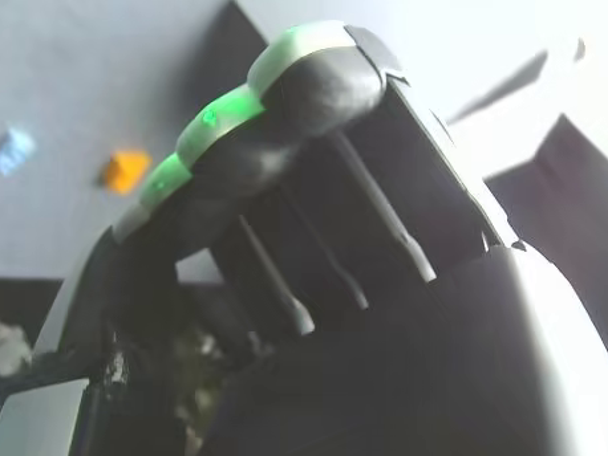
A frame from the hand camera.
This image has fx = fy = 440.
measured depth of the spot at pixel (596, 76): 46.5 centimetres.
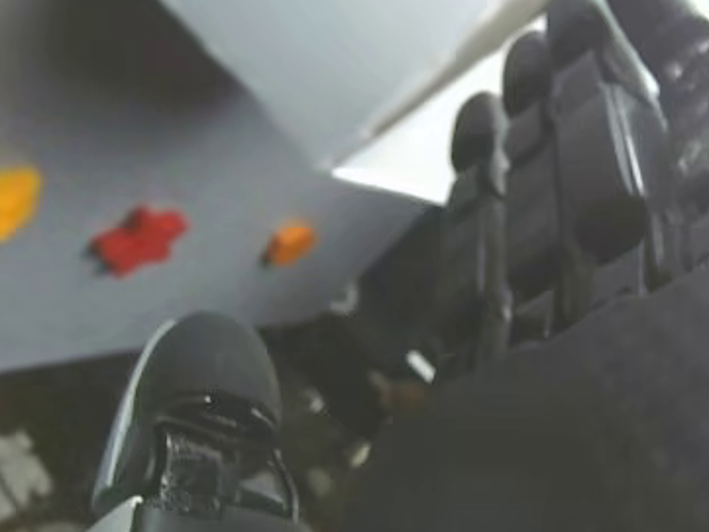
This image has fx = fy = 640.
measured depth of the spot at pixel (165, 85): 40.0 centimetres.
